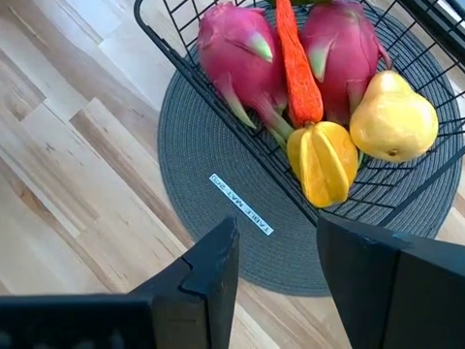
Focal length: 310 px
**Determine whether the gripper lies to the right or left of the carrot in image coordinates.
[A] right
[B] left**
B

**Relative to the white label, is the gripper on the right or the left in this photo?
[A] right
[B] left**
A

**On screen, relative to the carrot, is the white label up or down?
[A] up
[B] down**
B

